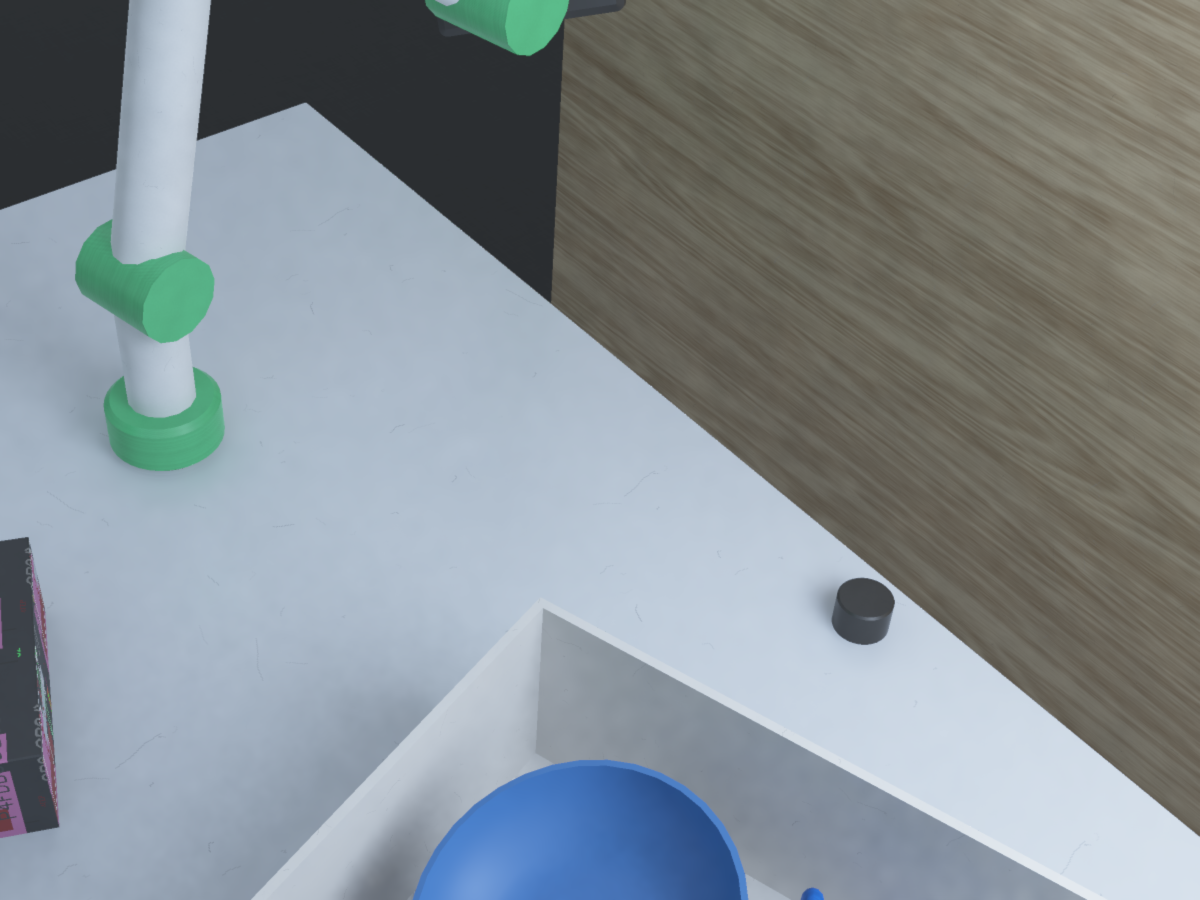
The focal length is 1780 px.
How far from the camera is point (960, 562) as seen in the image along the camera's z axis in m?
1.46

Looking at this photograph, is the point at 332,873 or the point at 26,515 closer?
the point at 332,873

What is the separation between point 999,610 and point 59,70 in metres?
1.89

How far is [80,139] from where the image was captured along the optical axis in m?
2.62

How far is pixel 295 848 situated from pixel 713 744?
0.740ft

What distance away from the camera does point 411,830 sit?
2.833 feet

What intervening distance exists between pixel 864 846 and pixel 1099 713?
0.61 metres

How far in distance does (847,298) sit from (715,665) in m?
0.50

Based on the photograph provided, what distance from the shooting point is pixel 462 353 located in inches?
47.91

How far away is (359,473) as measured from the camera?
1.12 metres

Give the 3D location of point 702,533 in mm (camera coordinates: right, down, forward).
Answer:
(63, 52, 1103)

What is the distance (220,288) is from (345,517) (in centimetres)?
24.8

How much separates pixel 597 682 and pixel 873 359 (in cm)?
62.1

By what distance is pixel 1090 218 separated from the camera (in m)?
1.21

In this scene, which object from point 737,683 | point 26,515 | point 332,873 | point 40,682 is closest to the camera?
point 332,873

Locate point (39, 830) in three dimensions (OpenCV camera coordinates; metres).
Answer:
(-0.288, 0.195, 0.916)

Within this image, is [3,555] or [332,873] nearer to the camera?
[332,873]

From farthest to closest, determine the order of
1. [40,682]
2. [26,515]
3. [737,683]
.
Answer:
[26,515] > [737,683] > [40,682]

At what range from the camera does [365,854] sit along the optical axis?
82.8cm

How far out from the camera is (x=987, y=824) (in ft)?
3.13

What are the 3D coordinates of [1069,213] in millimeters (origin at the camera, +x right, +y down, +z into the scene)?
(321, -162, 1219)

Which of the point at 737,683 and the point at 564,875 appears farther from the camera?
the point at 737,683

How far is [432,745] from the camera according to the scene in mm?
842
